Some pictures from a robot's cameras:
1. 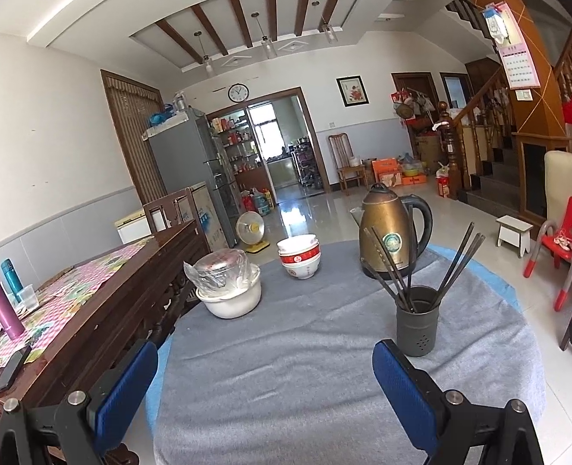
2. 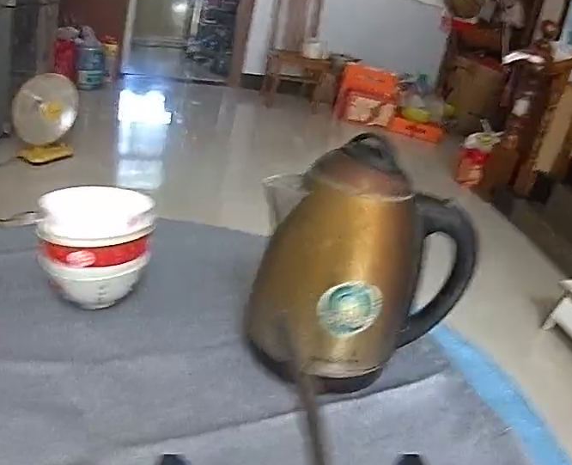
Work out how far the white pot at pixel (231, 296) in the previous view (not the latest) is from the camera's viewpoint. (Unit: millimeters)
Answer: 617 millimetres
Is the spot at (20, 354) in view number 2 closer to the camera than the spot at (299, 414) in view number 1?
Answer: No
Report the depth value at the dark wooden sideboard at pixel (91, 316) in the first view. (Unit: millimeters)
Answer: 415 millimetres
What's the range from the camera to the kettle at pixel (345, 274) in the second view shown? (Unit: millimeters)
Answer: 454 millimetres
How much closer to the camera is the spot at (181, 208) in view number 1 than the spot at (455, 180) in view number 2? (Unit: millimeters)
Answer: 1697 millimetres
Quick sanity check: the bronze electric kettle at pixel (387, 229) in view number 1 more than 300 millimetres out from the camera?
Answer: Yes
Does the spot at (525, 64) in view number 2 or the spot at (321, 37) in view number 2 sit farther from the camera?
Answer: The spot at (321, 37) in view number 2
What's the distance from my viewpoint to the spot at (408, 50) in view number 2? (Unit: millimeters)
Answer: 4704 millimetres
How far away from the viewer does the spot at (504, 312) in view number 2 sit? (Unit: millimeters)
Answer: 1968 millimetres
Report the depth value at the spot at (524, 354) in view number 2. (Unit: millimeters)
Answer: 1727 millimetres
